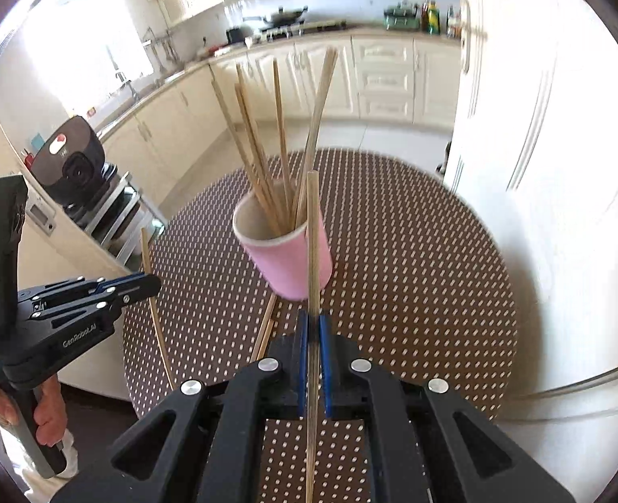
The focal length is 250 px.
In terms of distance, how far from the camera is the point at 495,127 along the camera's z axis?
390 millimetres

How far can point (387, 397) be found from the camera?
0.209 ft

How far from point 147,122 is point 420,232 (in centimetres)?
170.4

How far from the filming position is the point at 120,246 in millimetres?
776

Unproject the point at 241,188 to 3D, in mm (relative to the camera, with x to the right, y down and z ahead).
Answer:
(-119, -111, 420)

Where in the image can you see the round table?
(433, 275)

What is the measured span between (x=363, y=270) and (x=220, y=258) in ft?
0.65

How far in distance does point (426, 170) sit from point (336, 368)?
4.969 ft

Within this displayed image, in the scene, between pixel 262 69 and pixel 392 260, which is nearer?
pixel 392 260

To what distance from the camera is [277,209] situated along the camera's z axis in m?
0.23

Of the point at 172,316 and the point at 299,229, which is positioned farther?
the point at 172,316

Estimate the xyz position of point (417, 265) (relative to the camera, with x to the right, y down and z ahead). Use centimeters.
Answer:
(12.9, 1.6, 27.5)

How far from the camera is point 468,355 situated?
205mm

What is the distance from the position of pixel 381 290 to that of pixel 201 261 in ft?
0.83

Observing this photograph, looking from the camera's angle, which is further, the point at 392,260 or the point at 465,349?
the point at 392,260

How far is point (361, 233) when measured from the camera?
31.7cm

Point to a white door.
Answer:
[513,133]

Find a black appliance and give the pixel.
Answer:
[72, 162]

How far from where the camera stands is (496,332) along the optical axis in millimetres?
207

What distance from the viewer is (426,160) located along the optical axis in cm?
136.6
